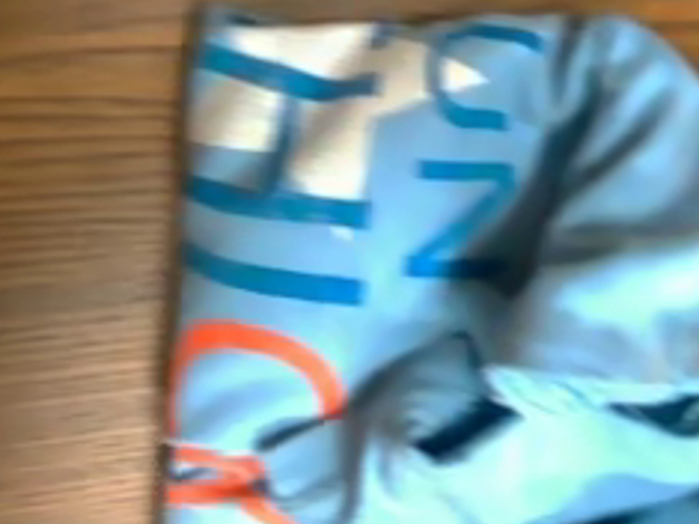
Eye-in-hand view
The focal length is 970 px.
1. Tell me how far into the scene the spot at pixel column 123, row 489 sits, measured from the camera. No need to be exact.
317 millimeters
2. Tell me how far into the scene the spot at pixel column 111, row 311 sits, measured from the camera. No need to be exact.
292 millimeters
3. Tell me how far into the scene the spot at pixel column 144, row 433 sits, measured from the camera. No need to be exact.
311 millimeters
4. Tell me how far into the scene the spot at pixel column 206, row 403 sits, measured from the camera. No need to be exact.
277 millimeters
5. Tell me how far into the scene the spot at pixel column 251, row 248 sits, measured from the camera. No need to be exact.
257 millimeters
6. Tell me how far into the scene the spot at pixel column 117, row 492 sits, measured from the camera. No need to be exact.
317 millimeters
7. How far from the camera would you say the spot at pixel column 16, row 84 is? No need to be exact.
261 millimeters
